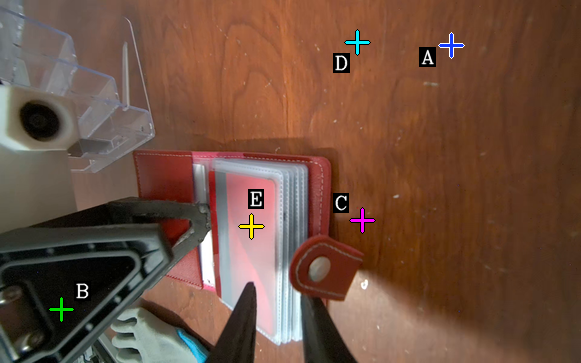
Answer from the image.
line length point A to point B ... 19.1cm
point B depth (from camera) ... 9.3cm
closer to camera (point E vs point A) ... point A
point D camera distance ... 8.9cm
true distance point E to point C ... 5.7cm
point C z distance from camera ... 9.8cm
